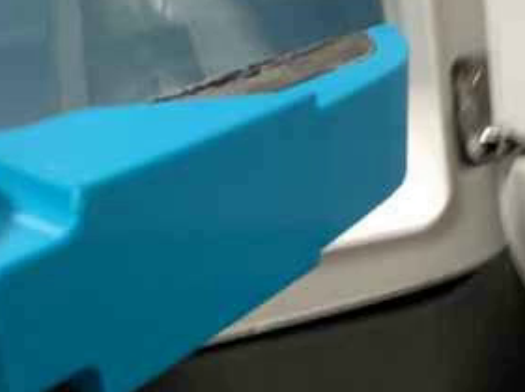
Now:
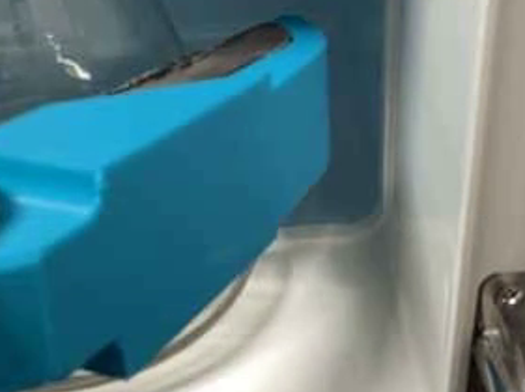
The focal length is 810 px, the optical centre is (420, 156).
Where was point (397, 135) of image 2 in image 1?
[393, 15]
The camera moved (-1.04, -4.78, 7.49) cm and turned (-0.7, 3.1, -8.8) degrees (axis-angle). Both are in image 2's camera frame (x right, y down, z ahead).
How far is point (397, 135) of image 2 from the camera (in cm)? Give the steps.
Match in image 1: (393, 15)
Lens distortion: small
Corrected for the turn = (393, 15) rotated by (0.7, -3.1, 8.8) degrees = (372, -1)
Shift in y = -1 - 135 = -136 px
Pixels from centre = -1 - 156 = -157 px
Depth = (focal length × move down - pixels from centre × move ahead) / shift = (810 × (-4.78) - (-157) × 7.49) / (-136) = (-3871.8 - (-1175.93)) / (-136) = -2695.87 / (-136) = 19.8 cm
